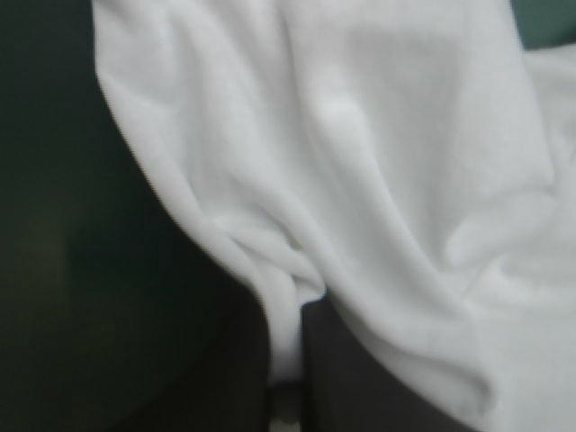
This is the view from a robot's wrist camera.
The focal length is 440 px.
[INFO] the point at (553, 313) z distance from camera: 0.125 m
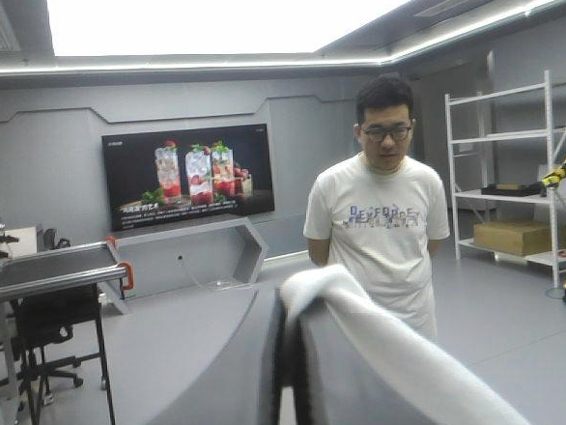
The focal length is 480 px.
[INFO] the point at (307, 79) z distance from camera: 5.441 m
